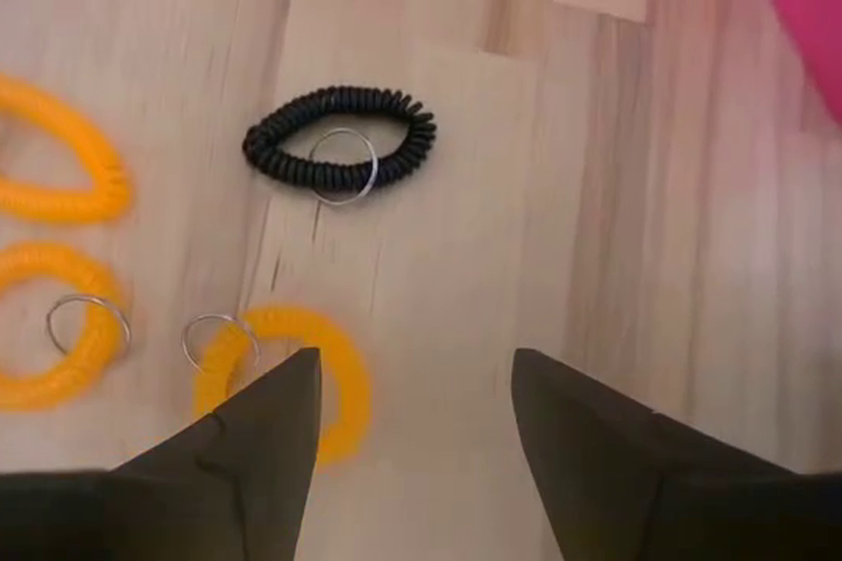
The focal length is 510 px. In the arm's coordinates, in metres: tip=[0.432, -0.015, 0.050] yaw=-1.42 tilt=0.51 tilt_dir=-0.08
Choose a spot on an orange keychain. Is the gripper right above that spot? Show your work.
Orange keychain: pixel (345, 381)
Going straight down, the gripper lands at: (383, 364)
Offset right in the picture: about -0.012 m
Offset up in the picture: about -0.005 m
Picture right, in the arm's axes = (cos(yaw), sin(yaw)) = (cos(-1.42), sin(-1.42)) = (0.150, -0.989)
Picture up, in the arm's axes = (-sin(yaw), cos(yaw)) = (0.989, 0.150)
Move = offset right * picture right + offset up * picture up = -0.012 * (0.150, -0.989) + (-0.005) * (0.989, 0.150) = (-0.007, 0.011) m
New position = tip + move = (0.432, -0.015) + (-0.007, 0.011) = (0.425, -0.004) m
Length of the move = sqrt((-0.007)^2 + 0.011^2) = 0.013 m
Lined up (within 0.02 m)? 0.013 < 0.02, so yes
